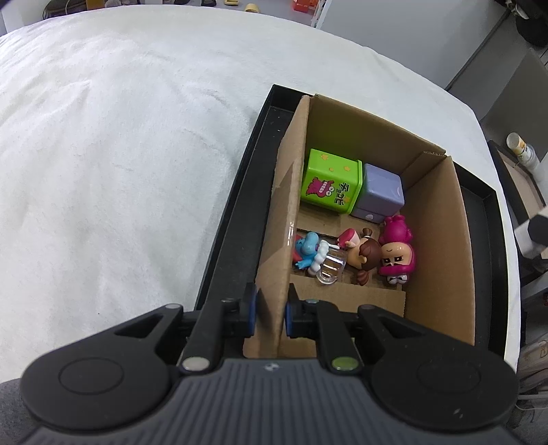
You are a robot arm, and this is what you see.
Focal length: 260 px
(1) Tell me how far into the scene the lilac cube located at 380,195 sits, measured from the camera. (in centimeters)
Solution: 20.9 centimeters.
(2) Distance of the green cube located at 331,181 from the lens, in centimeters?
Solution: 20.1 centimeters.
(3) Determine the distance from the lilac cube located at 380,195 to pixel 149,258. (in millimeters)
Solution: 206 millimeters.
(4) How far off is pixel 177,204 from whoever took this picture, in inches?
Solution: 8.6 inches.
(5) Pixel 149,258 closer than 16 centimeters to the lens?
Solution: No.
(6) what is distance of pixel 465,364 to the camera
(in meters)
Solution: 0.048 meters.
